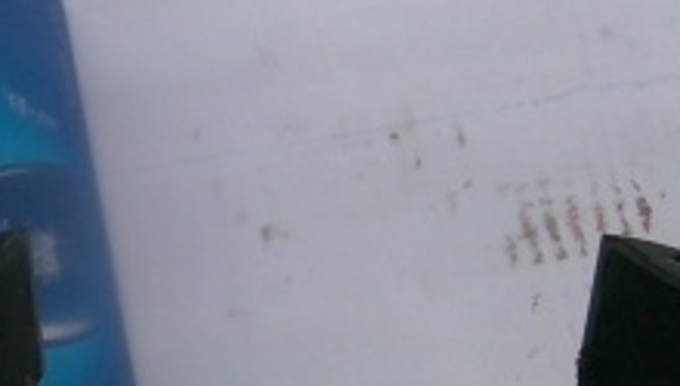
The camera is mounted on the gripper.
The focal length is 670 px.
The range from the camera to the box at pixel column 35, row 205 is 21 centimetres.
From where the picture was taken, point column 595, row 257 is about 34 centimetres away.
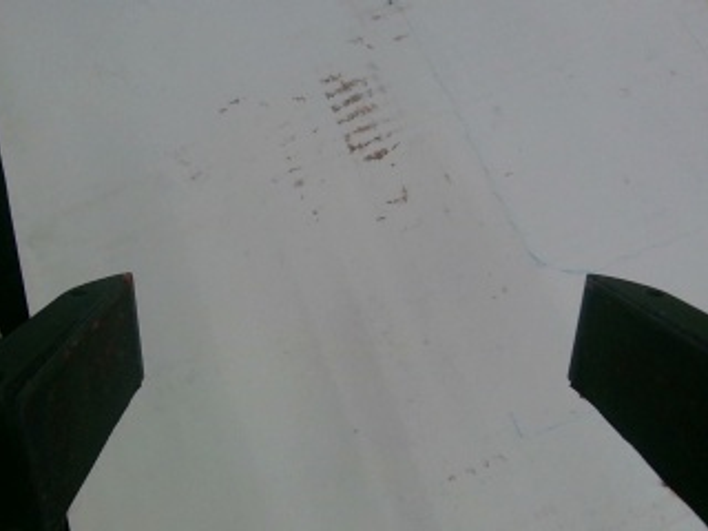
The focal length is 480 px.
The range from the camera to the sheet at pixel column 284, row 332 is 28 centimetres.
From where the picture was taken, point column 268, row 63 is about 33 centimetres away.
